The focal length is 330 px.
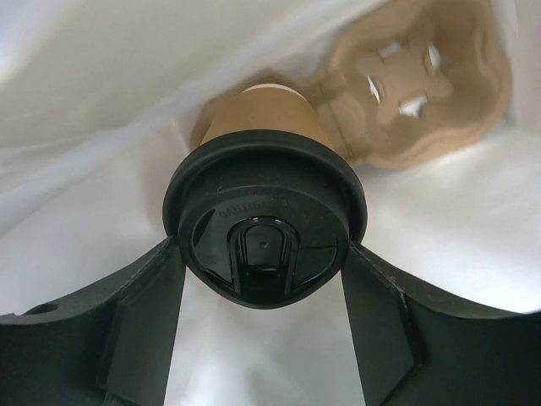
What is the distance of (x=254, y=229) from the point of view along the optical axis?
135 mm

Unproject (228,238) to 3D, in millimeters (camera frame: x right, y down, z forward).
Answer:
(-17, 14, 135)

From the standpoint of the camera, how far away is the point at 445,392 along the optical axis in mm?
65

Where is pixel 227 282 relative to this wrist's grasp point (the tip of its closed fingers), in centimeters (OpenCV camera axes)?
(-1.7, 1.8, 0.3)

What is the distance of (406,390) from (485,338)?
0.04 metres

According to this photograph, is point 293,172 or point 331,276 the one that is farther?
point 331,276

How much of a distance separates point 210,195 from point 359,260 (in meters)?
0.06

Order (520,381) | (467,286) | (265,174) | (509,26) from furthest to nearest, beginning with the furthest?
(467,286) > (509,26) > (265,174) > (520,381)

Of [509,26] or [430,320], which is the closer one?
[430,320]

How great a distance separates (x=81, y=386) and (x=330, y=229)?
0.09 metres

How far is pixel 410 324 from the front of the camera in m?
0.07

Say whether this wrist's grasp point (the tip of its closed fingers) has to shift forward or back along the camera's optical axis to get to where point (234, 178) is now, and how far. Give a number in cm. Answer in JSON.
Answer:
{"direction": "back", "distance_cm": 2.9}

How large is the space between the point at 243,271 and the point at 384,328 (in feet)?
0.24

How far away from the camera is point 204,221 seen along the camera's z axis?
130mm

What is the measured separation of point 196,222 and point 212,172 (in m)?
0.02

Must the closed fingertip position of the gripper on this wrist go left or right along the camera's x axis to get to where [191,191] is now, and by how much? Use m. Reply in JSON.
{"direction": "left", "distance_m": 0.028}

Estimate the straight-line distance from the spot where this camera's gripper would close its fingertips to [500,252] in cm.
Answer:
22.6

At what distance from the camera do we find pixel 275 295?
0.15 m

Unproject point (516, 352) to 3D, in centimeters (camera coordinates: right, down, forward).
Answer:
(3.6, 2.1, 4.8)

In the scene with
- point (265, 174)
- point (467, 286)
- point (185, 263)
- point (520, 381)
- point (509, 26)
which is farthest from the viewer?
point (467, 286)

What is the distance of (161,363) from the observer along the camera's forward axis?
107 millimetres

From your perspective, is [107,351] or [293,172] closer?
[107,351]

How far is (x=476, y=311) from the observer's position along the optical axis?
0.219 ft

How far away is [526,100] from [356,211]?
210 mm

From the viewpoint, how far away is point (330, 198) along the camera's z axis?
126mm

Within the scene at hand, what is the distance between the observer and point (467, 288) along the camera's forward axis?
28.1 cm

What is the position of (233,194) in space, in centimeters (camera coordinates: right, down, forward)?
(-1.3, -0.4, 11.9)
